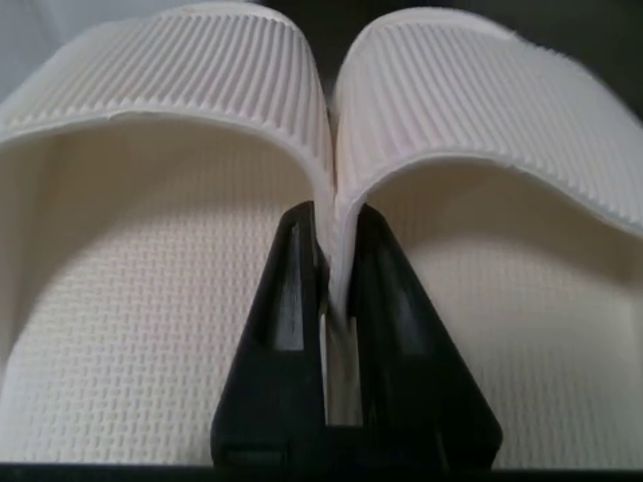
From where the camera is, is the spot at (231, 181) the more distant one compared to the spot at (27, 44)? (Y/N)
N
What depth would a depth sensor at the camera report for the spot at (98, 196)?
20.8cm
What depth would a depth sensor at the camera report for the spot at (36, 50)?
87.7cm
